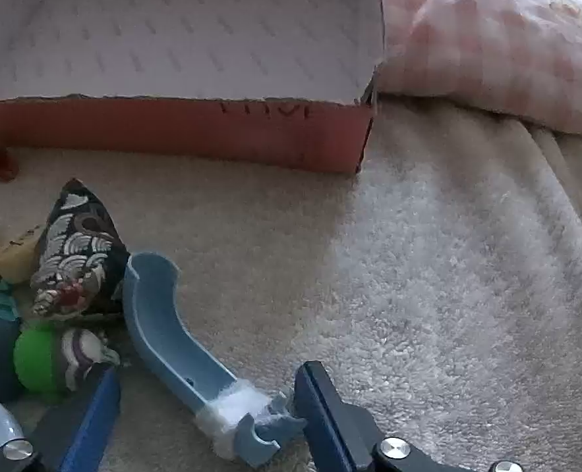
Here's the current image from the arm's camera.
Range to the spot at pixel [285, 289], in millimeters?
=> approximately 151 millimeters
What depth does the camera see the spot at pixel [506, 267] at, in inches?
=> approximately 6.5 inches
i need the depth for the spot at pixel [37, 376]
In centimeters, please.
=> approximately 10.3 centimeters
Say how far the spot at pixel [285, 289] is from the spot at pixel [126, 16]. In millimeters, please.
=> approximately 240 millimeters
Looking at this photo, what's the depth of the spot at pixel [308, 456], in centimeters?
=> approximately 10.9 centimeters
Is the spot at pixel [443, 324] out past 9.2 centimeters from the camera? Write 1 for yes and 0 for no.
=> 1
